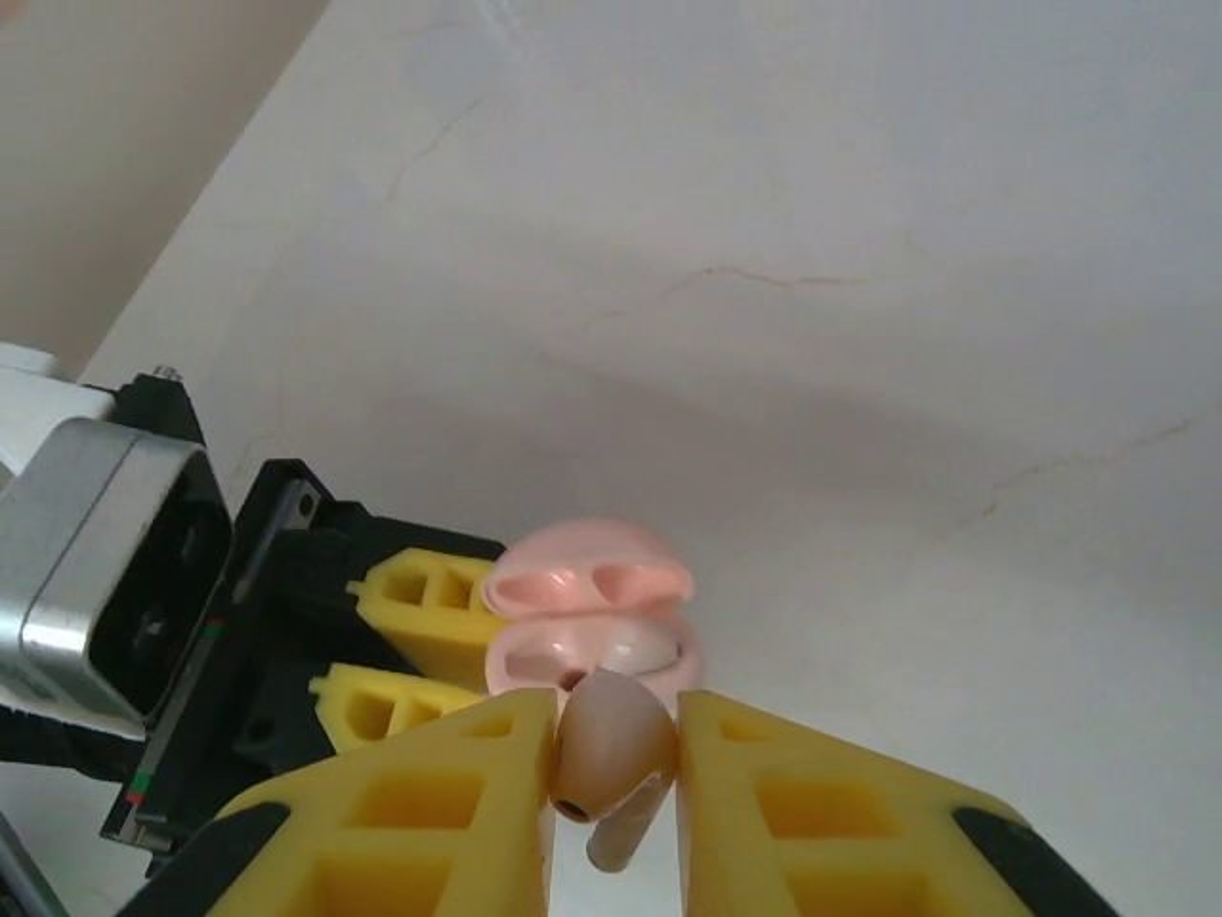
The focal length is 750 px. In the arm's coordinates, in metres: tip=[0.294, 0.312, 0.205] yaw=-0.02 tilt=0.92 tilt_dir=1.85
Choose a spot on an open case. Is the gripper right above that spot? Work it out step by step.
Open case: pixel (583, 616)
Where the gripper would land: (617, 727)
Error right in the picture ≈ -0.031 m
Error up in the picture ≈ 0.027 m
Picture right, in the arm's axes = (cos(yaw), sin(yaw)) = (cos(-0.02), sin(-0.02)) = (1.000, -0.020)
Picture up, in the arm's axes = (-sin(yaw), cos(yaw)) = (0.020, 1.000)
Move = error right · picture right + error up · picture up = -0.031 · (1.000, -0.020) + 0.027 · (0.020, 1.000) = (-0.030, 0.028) m
Target = tip + move = (0.294, 0.312) + (-0.030, 0.028) = (0.264, 0.340) m
Distance to move = √((-0.030)² + 0.028²) = 0.041 m
Lined up (within 0.02 m)? 0.041 ≥ 0.02, so no
